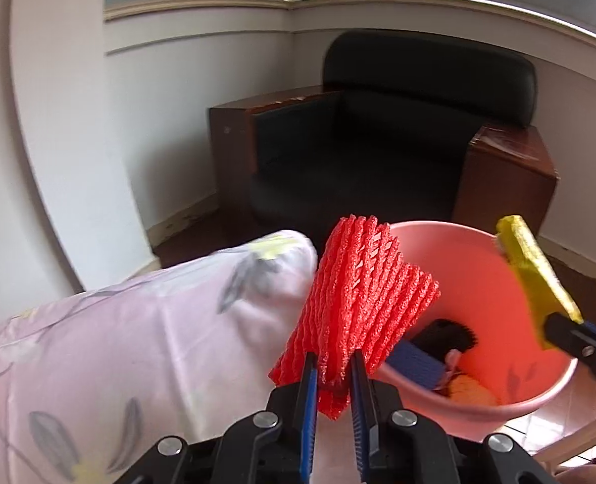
Give the depth of the spot at pixel (412, 335) relative to the camera. I need it in centimeters. 36.8 centimeters
The spot at pixel (167, 257) vs the spot at pixel (176, 427): is the first one nearer the camera? Reply YES or NO. NO
Any idea how far the spot at pixel (412, 335) is from the spot at pixel (316, 208) (centimeters)? 43.3 centimeters
